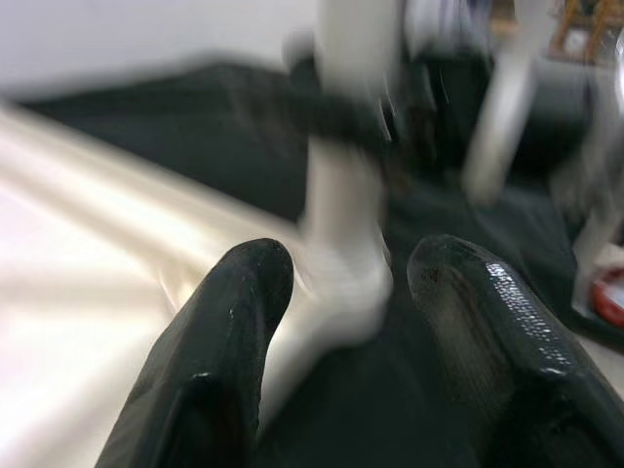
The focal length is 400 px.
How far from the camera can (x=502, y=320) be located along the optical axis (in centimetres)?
6.2

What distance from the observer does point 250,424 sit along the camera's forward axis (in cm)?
6.6

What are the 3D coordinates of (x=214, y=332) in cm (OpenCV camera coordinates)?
(-1.5, 1.6, 6.1)

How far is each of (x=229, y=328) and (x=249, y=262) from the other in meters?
0.021

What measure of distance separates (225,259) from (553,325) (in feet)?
0.201

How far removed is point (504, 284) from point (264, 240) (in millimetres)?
54

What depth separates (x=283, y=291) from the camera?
0.096 meters

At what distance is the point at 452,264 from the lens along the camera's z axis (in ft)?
0.256

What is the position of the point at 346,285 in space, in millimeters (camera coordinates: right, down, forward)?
(21, 35, 256)

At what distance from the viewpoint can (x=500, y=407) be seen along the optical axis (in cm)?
6.1

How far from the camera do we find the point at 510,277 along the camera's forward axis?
2.75 inches

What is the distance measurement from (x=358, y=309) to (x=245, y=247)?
18.3cm

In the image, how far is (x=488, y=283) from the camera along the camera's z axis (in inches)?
2.72

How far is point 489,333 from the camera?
0.063 m

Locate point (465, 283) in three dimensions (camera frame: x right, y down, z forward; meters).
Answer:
(0.028, 0.010, 0.072)

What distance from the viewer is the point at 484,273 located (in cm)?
7.1
